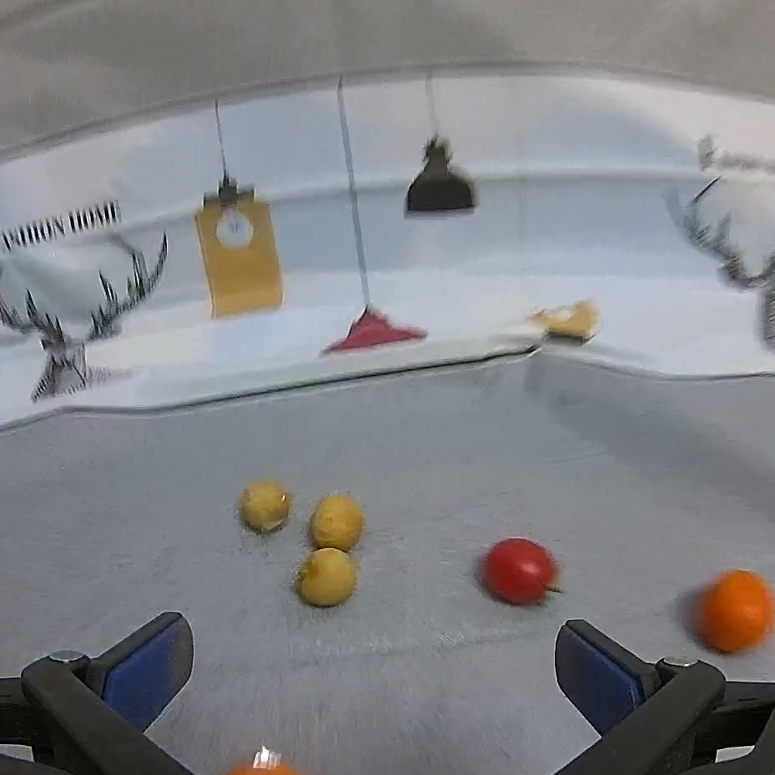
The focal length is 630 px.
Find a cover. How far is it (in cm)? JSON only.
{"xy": [464, 460], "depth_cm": 34.8}
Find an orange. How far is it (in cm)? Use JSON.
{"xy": [732, 610], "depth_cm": 23.7}
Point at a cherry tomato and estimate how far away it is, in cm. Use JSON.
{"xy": [515, 571], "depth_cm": 27.1}
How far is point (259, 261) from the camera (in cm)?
47.6
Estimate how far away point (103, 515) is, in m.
0.329
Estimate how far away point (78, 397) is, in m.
0.417
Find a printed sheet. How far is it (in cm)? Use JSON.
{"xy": [464, 269], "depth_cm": 48.5}
